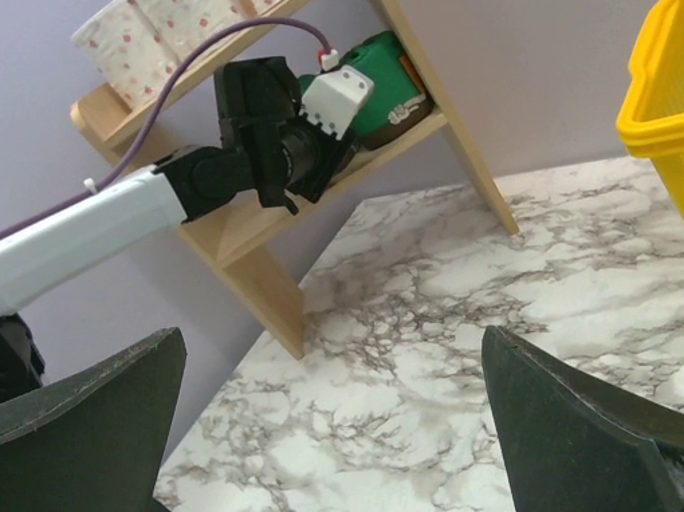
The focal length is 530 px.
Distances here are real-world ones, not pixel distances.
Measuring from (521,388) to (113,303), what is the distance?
83.1 cm

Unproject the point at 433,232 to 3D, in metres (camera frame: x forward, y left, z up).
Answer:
(0.900, -0.157, 0.040)

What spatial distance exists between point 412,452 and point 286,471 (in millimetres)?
188

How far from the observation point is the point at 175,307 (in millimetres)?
908

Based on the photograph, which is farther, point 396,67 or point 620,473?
point 396,67

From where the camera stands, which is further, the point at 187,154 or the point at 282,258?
the point at 282,258

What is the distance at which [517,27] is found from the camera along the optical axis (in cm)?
72.1

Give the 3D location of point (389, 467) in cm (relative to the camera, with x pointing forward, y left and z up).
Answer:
(58.3, -5.4, -23.8)

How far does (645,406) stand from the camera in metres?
0.087

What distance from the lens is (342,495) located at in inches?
23.24

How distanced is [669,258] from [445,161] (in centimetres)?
47.5

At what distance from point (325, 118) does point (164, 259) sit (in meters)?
0.447

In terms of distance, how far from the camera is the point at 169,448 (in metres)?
0.878

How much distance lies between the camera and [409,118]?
687mm

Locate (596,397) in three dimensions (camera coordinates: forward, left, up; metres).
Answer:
(0.090, -0.045, -0.025)

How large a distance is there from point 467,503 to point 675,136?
366 mm

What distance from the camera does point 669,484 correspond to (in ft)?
0.199

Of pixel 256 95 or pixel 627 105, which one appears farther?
pixel 256 95

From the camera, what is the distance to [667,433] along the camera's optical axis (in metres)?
0.072

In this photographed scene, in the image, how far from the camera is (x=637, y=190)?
68.3 cm

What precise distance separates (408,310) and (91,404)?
0.698 metres

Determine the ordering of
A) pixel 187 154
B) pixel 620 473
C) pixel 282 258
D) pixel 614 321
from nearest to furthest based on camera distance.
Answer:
pixel 620 473
pixel 187 154
pixel 614 321
pixel 282 258

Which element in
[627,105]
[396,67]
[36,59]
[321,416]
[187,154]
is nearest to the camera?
[627,105]
